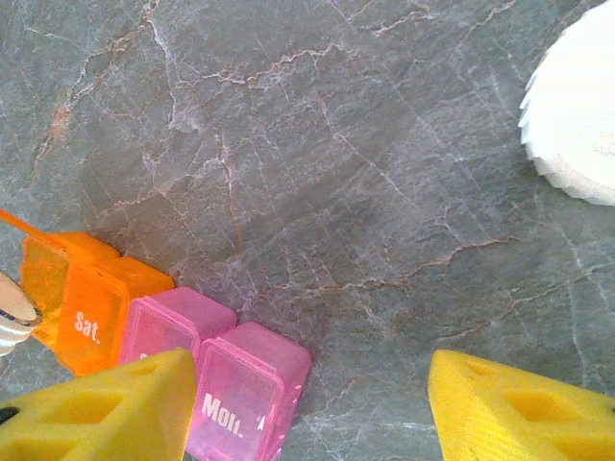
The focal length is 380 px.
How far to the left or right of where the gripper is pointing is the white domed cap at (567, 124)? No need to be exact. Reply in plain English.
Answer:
For the fingers to line up with the white domed cap at (567, 124), the hand should shift 5 centimetres right.
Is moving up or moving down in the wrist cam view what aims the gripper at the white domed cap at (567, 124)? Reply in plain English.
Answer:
In the gripper's camera frame, the direction toward the white domed cap at (567, 124) is up.
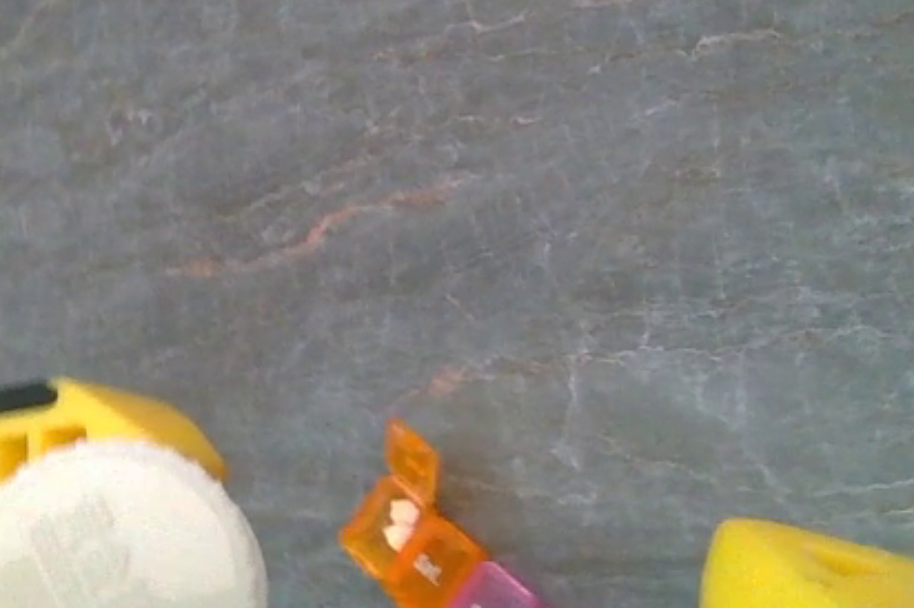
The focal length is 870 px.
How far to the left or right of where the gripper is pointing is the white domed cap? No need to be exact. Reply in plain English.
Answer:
For the fingers to line up with the white domed cap, the hand should shift 3 centimetres left.
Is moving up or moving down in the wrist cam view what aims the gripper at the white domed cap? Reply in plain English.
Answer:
In the gripper's camera frame, the direction toward the white domed cap is down.
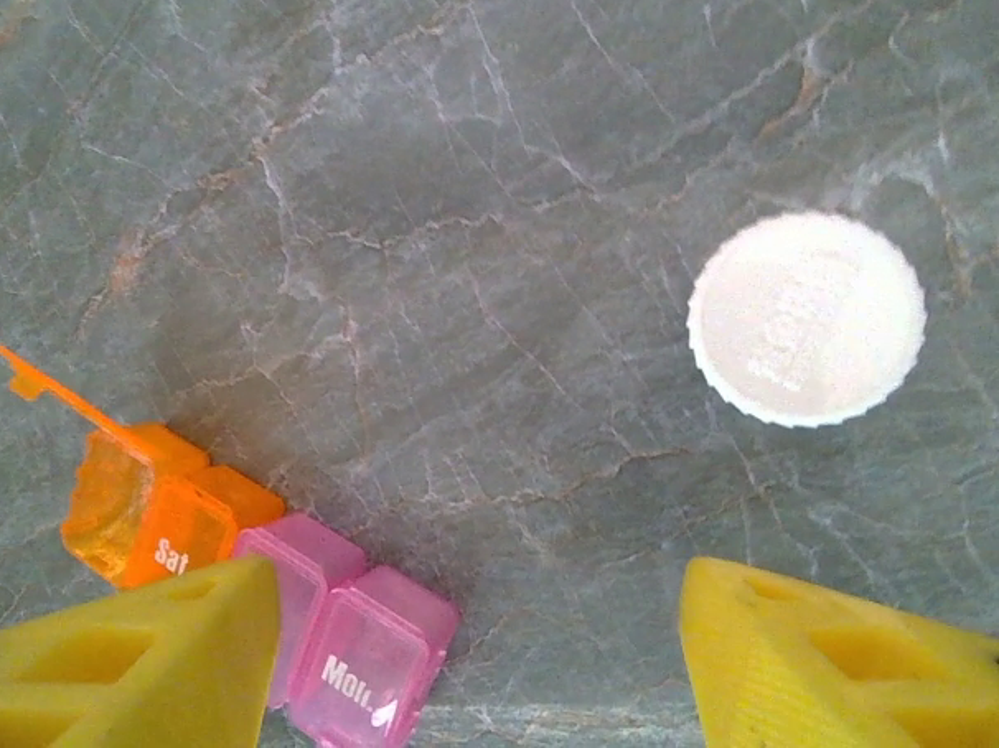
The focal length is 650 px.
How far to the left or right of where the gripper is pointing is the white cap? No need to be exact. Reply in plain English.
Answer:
For the fingers to line up with the white cap, the hand should shift 6 centimetres right.
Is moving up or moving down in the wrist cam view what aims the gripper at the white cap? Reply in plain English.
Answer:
In the gripper's camera frame, the direction toward the white cap is up.
